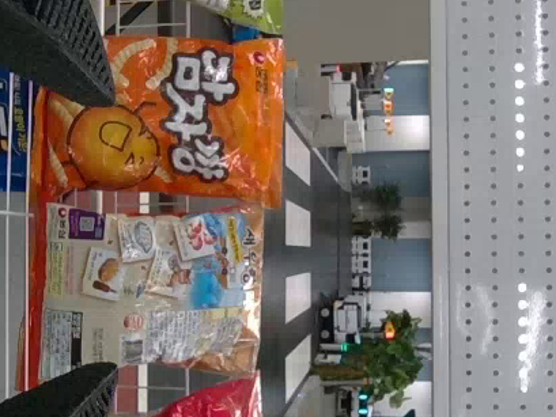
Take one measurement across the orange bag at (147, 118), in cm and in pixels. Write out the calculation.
Actual size ≈ 21.3 cm
Edges: (37, 115), (281, 123)
Size in the image = √((281 - 37)² + (123 - 115)²) = 244 px
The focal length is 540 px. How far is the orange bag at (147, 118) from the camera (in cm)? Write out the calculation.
Depth = focal length · actual size / size in the image = 540 · 21.3 / 244 = 47.1 cm
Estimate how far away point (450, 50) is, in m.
0.51
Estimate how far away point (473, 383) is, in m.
0.50
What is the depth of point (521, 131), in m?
0.50
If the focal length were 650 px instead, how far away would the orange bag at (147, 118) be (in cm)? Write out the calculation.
Depth = focal length · actual size / size in the image = 650 · 21.3 / 244 = 56.7 cm
